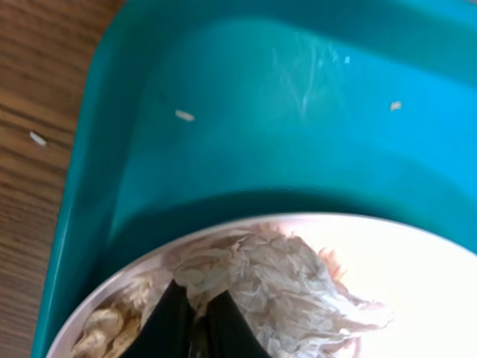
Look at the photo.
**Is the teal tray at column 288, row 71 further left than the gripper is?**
no

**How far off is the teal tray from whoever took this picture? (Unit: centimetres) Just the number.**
10.1

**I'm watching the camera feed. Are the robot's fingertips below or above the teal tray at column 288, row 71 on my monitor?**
below

